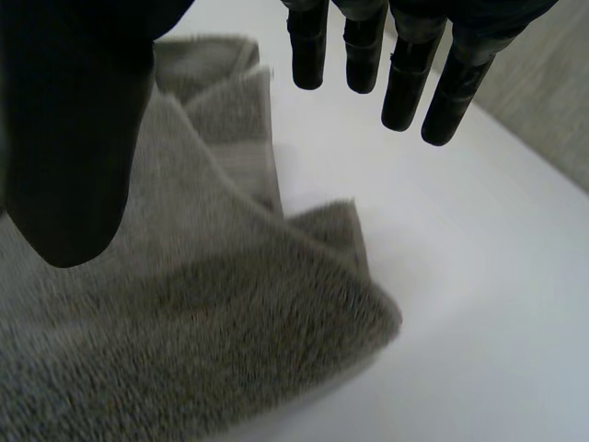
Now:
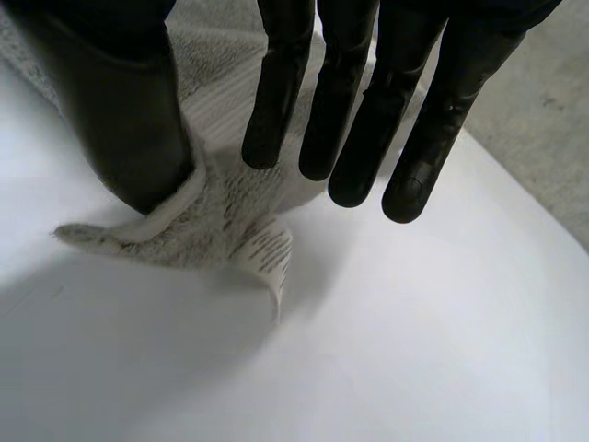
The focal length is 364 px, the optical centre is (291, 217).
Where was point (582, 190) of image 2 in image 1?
out of view
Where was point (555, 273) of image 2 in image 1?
out of view
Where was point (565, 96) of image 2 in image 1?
out of view
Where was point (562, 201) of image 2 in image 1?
out of view
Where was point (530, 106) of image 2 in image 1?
out of view
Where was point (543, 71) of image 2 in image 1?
out of view
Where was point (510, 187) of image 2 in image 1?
out of view
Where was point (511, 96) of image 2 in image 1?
out of view
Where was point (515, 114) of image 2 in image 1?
out of view
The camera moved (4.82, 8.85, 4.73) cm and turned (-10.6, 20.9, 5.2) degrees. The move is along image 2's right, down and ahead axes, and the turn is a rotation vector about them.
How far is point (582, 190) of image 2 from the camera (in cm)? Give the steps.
Match in image 1: out of view, so can't triangulate
Depth ≈ 54.8 cm
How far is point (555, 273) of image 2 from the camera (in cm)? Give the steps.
Match in image 1: out of view, so can't triangulate
Depth ≈ 42.9 cm
